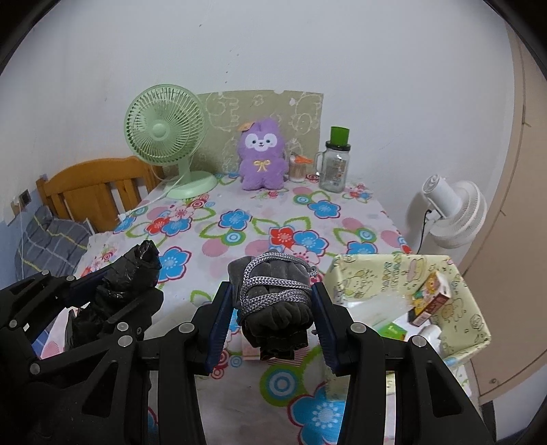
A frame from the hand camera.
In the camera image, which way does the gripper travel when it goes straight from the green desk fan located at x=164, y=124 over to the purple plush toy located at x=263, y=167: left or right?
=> right
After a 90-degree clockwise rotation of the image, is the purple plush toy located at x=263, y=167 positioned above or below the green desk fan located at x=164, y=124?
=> below
